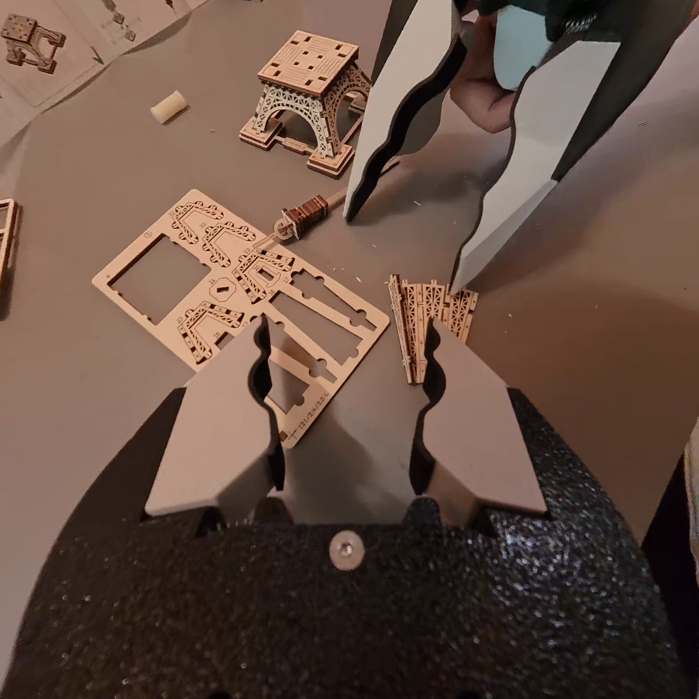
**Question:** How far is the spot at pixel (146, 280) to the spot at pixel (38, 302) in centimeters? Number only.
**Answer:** 6.8

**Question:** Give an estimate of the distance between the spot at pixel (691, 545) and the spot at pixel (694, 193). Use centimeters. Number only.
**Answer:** 21.4

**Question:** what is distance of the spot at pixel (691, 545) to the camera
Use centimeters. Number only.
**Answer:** 17.0

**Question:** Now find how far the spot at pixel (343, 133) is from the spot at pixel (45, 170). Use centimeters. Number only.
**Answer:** 22.1

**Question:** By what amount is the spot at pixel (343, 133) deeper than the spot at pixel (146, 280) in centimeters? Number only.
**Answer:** 3.1

